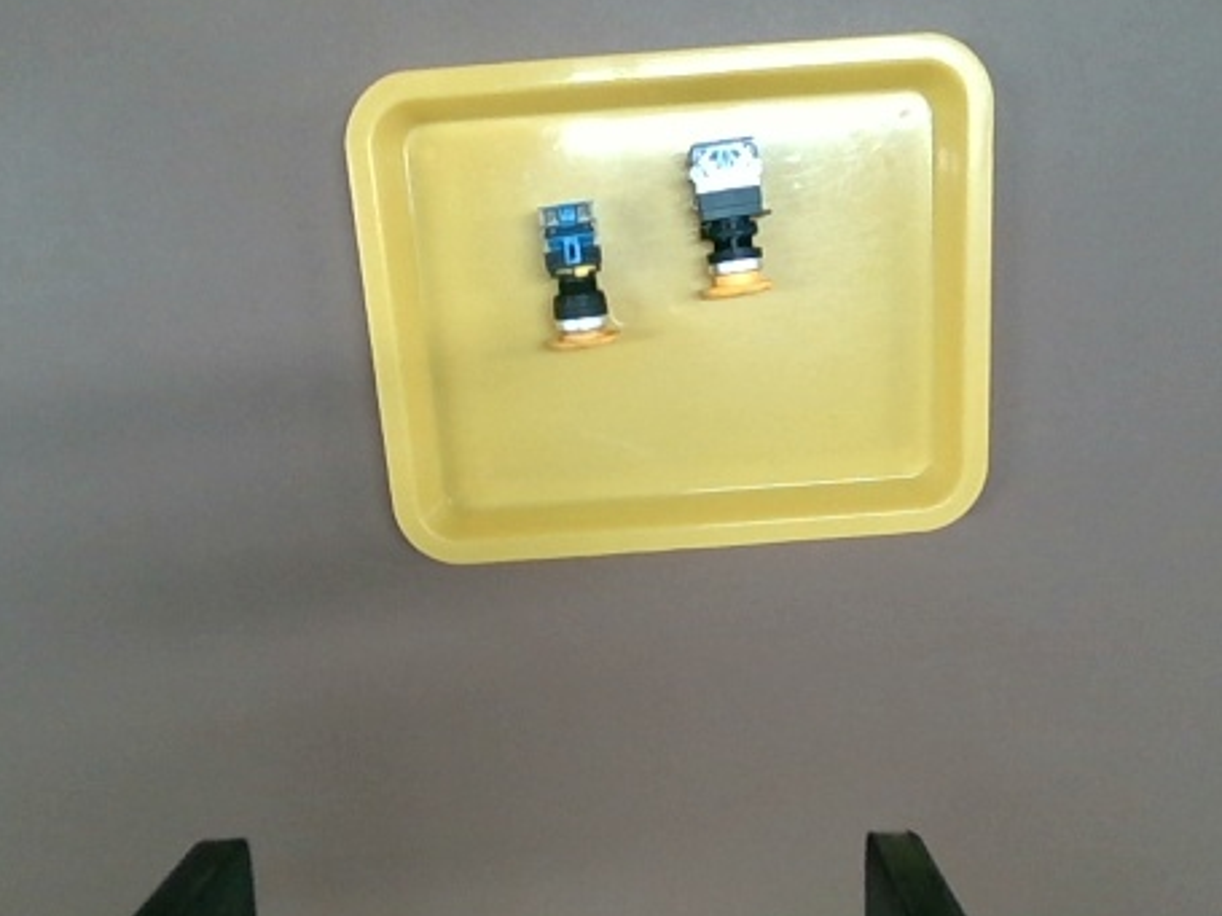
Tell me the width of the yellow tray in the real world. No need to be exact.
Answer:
About 335mm.
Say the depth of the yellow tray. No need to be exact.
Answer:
About 593mm.
